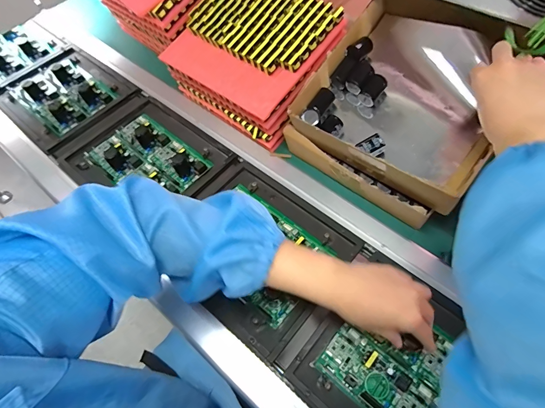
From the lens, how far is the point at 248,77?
1.845ft

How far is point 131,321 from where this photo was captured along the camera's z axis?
122.8cm

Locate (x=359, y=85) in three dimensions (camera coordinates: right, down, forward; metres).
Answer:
(0.141, -0.193, 0.523)

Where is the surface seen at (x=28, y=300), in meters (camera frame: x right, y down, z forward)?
(-0.181, 0.072, 0.244)

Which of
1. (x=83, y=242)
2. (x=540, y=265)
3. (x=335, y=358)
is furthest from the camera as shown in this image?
(x=335, y=358)

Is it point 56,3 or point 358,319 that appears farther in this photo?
point 56,3

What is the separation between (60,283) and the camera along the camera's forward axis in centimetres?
26.8

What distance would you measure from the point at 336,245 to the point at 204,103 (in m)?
0.40

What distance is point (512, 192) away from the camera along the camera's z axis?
0.27 meters

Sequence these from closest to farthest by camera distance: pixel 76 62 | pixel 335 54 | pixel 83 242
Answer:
1. pixel 83 242
2. pixel 335 54
3. pixel 76 62

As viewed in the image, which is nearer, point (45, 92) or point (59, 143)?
point (59, 143)

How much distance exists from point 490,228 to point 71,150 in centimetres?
72.6

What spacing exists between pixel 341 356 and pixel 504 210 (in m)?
0.29

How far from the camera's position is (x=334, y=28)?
21.95 inches

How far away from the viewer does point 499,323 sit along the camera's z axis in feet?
0.76

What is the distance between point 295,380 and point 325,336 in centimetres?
7.1

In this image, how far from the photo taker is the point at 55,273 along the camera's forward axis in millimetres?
268

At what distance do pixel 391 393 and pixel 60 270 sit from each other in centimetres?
40.9

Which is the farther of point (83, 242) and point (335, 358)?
point (335, 358)

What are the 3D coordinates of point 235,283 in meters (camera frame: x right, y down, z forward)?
(-0.040, 0.087, 0.348)

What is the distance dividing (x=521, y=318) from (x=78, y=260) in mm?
348

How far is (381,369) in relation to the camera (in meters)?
0.43

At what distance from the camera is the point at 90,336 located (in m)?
0.30
